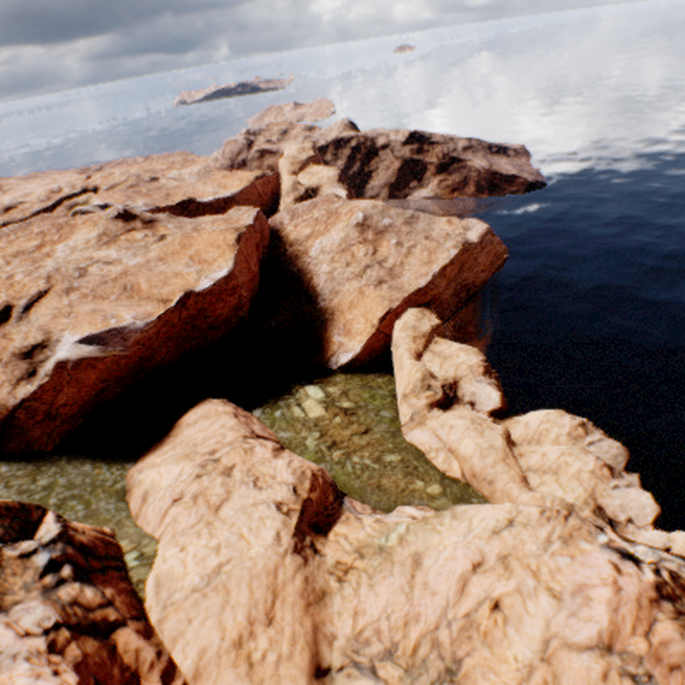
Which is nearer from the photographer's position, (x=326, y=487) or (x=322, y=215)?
(x=326, y=487)

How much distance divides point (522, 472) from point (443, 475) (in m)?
4.78

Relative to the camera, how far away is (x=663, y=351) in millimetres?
46893

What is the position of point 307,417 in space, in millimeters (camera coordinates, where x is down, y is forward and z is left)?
(5400, 40395, 2630)

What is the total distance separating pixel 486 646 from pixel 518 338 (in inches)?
1360

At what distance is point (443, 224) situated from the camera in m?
58.2

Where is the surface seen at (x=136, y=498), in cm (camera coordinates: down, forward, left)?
(866, 3082, 1154)

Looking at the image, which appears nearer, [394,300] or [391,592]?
[391,592]

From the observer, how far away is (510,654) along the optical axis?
20.1 metres

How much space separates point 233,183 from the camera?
77.4m

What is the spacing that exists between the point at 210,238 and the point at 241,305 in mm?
6834

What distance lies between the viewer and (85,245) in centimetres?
5783

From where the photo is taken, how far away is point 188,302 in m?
42.6

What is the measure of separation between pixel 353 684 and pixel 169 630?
744cm

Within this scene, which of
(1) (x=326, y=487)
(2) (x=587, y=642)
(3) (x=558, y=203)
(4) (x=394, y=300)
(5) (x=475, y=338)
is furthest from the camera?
(3) (x=558, y=203)

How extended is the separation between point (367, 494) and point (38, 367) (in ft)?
74.0

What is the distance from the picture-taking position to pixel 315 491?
92.8 feet

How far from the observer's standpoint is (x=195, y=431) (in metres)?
34.7

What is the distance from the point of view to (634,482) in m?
35.6

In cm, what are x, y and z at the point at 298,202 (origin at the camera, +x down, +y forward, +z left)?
(-1938, 7489, 611)

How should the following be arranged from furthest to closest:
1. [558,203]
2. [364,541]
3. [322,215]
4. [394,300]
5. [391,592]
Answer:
[558,203] → [322,215] → [394,300] → [364,541] → [391,592]

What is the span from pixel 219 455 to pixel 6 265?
3934 centimetres

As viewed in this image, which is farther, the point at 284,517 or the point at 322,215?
the point at 322,215
